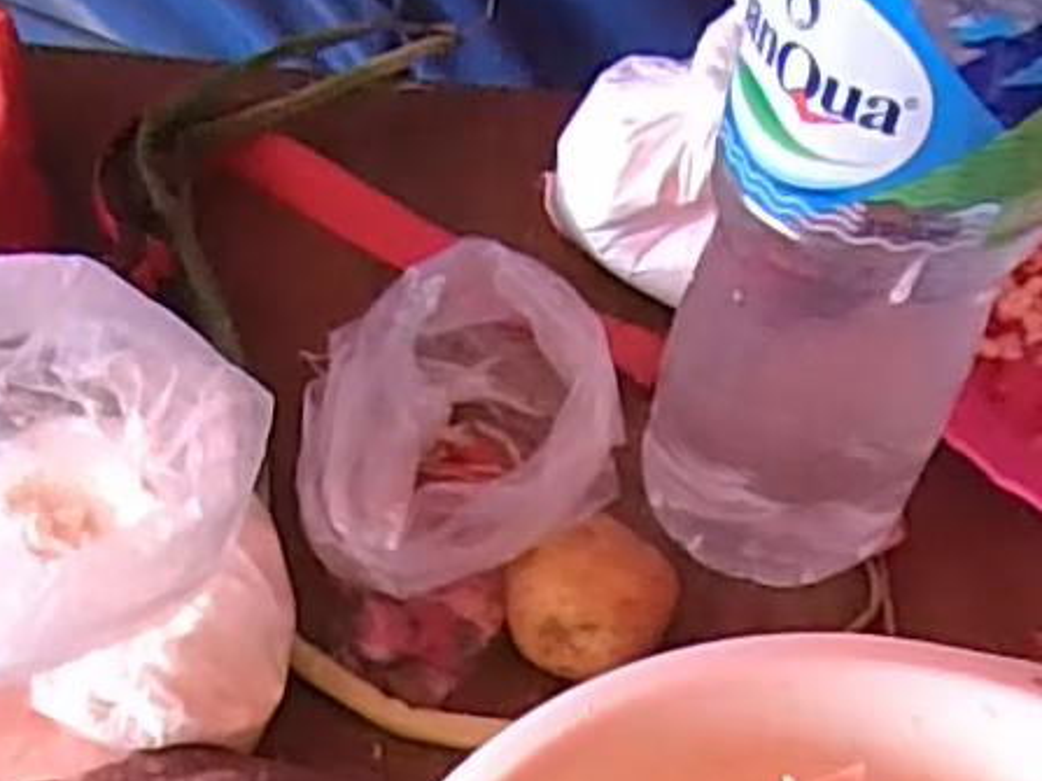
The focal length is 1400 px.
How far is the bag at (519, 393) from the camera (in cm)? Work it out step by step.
Endpoints: (458, 239), (458, 580)
Actual span ~ 10.4 cm
Apparent span = 580 - 239 = 341 px
Depth = focal length * actual span / apparent span = 1400 * 10.4 / 341 = 42.7 cm
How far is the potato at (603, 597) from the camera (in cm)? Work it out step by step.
Endpoints: (511, 639), (668, 560)
Actual span ~ 5.3 cm
Apparent span = sqrt((668 - 511)**2 + (639 - 560)**2) = 176 px
Depth = focal length * actual span / apparent span = 1400 * 5.3 / 176 = 42.2 cm
